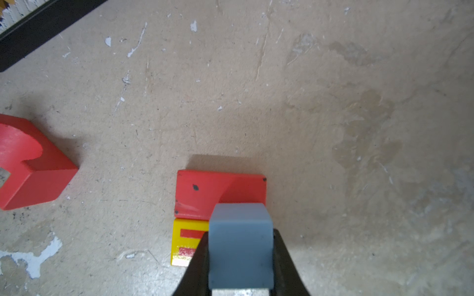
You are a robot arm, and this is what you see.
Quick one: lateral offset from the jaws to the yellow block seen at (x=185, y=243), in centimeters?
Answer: left: 3.2 centimeters
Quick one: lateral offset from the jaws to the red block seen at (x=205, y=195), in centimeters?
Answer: left: 1.9 centimeters
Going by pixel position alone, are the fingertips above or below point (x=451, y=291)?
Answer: above
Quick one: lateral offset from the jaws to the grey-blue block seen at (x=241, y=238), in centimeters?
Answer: right: 0.3 centimeters
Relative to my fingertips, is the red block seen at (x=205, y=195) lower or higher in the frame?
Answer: higher
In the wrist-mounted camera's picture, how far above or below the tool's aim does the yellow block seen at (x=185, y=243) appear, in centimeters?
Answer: down: 1.4 centimeters
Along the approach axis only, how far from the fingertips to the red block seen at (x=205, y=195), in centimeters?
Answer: 2.3 centimeters
